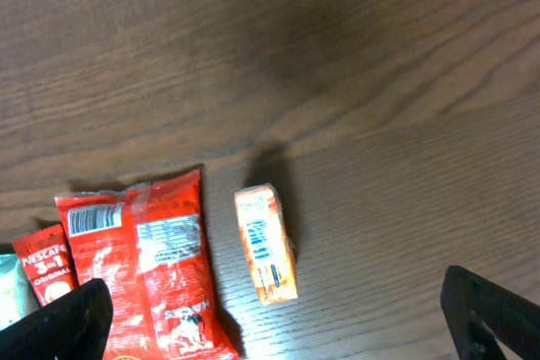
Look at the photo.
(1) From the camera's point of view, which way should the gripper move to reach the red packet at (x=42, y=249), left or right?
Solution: Left.
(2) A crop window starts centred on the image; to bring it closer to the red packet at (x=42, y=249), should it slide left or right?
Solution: Left.
